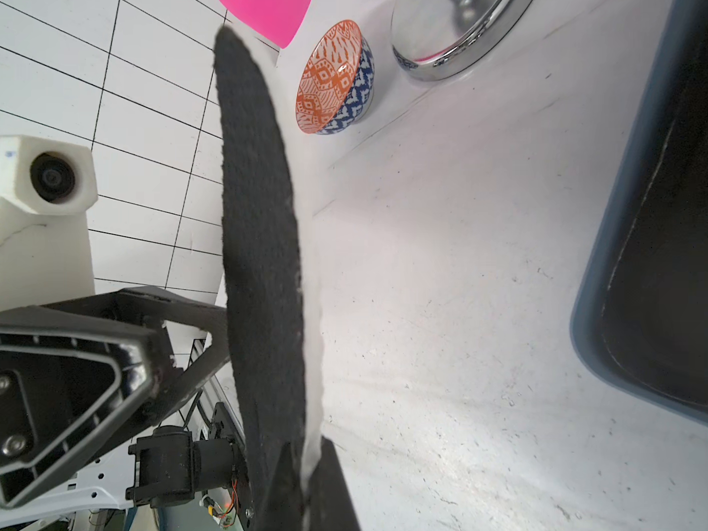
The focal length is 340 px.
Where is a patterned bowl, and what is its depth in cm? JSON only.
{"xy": [335, 112], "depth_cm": 36.4}
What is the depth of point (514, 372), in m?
0.232
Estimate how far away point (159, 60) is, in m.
0.610
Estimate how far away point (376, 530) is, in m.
0.301
